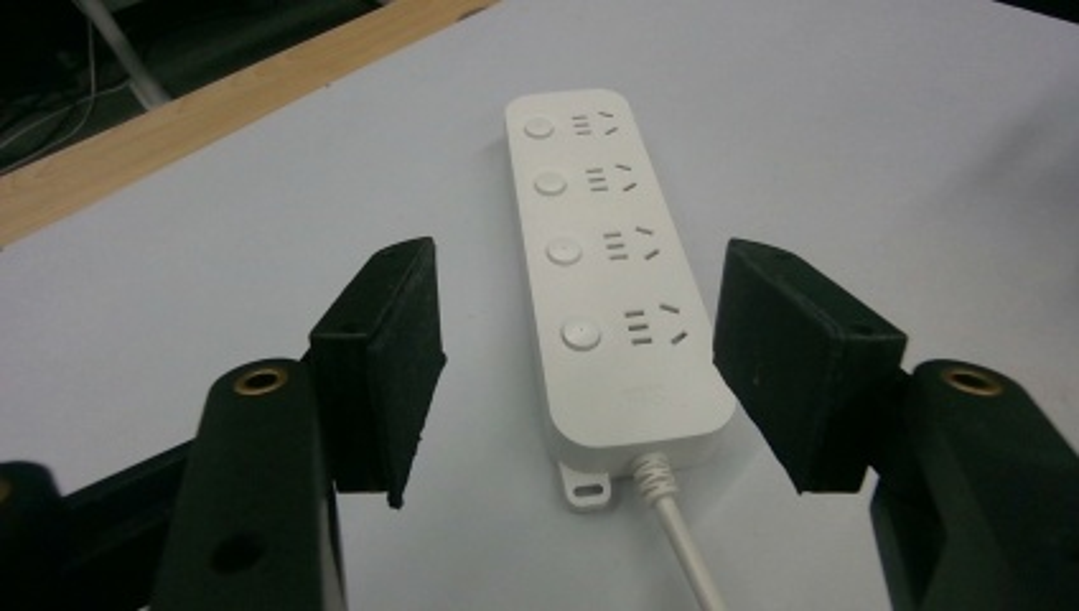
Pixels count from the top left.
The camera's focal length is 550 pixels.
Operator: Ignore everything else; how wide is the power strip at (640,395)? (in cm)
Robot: approx. 6.8 cm
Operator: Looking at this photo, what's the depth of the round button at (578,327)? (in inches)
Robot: approx. 8.5 in
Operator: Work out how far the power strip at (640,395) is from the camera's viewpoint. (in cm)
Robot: approx. 19.9 cm
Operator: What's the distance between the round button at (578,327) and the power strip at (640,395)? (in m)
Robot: approx. 0.036 m
